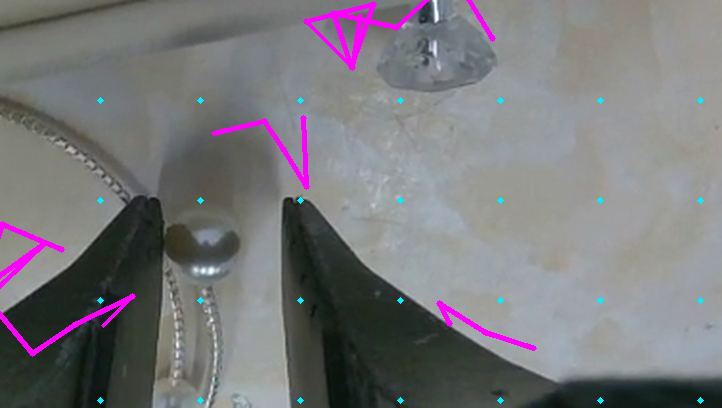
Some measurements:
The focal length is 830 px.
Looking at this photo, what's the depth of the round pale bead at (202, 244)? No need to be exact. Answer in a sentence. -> Measured from the camera, the round pale bead at (202, 244) is 6 inches away.
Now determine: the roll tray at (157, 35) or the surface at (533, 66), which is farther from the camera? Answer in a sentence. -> Between the roll tray at (157, 35) and the surface at (533, 66), the one lying at greater depth is the surface at (533, 66).
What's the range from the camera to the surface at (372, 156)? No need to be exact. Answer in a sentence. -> Relative to the camera, the surface at (372, 156) sits at a depth of 6 inches.
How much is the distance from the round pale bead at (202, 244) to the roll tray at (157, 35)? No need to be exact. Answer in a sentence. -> The vector from the round pale bead at (202, 244) to the roll tray at (157, 35) has a length of 2 inches.
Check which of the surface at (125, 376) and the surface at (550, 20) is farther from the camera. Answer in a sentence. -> Out of the surface at (125, 376) and the surface at (550, 20), the one further from the camera is the surface at (550, 20).
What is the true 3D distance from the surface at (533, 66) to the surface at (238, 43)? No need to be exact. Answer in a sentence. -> The straight-line distance between the surface at (533, 66) and the surface at (238, 43) is 2 inches.
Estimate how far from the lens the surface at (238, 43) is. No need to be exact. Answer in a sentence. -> From the lens, the surface at (238, 43) is about 6 inches away.
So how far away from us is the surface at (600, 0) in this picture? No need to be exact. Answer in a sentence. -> The z-distance from the camera to the surface at (600, 0) is 6 inches.
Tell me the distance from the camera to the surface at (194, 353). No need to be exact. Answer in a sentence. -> Looking through the camera, the surface at (194, 353) is about 7 inches away.
